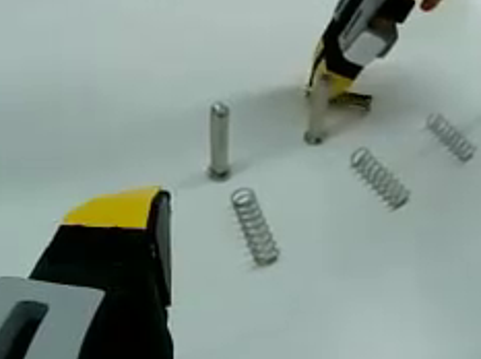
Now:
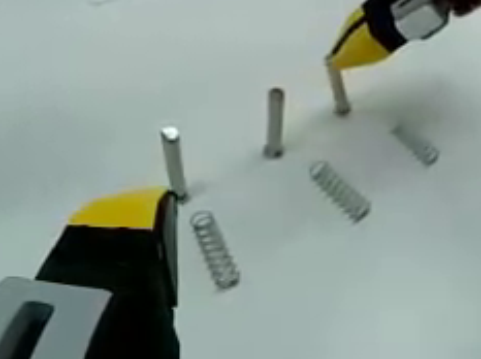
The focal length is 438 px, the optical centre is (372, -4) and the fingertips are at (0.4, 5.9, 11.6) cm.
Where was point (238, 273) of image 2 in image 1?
[278, 250]
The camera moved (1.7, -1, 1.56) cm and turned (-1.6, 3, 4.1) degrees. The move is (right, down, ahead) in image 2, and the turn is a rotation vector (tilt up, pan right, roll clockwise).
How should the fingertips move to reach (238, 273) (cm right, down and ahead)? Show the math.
Match in image 1: (278, 250)
Lens distortion: too large to triangulate
Estimated depth ~ 21.2 cm
Right of the camera ~ -7.8 cm
Down from the camera ~ 16.3 cm
Offset = (right, down, depth) - fingertips = (-7.8, 16.3, 21.2) - (0.4, 5.9, 11.6) = (-8.2, 10.4, 9.6) cm
Between the fingers? no
